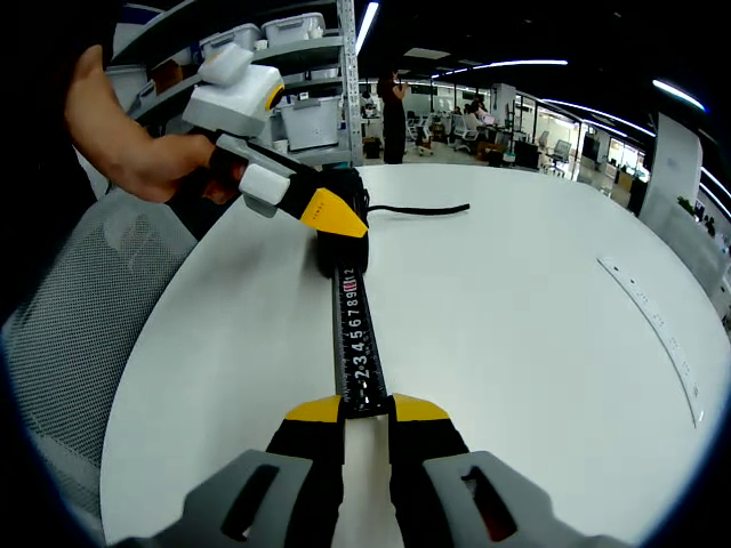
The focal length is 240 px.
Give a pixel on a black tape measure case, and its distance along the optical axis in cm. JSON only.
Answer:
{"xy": [342, 252], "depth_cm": 20.3}

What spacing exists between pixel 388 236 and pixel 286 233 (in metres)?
0.13

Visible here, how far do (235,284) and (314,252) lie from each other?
92mm

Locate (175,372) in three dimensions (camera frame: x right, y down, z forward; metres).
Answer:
(-0.158, 0.074, 0.139)

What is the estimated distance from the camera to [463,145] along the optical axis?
4073 millimetres

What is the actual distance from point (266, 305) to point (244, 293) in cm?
3.4

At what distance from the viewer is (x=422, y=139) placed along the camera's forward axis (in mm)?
3804

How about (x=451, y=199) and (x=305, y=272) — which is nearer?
(x=305, y=272)

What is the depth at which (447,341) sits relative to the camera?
0.523 feet

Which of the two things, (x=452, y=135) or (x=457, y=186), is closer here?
(x=457, y=186)

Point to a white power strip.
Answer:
[657,325]

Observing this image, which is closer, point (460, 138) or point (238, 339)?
point (238, 339)

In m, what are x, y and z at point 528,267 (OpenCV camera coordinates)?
(0.168, -0.015, 0.216)

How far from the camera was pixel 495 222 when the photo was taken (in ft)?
0.97

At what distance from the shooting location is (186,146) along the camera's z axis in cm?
11.9

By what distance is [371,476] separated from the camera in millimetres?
95

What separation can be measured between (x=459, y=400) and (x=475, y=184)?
42.8cm

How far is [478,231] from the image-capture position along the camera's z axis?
0.904 feet

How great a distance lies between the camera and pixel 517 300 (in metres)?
0.18
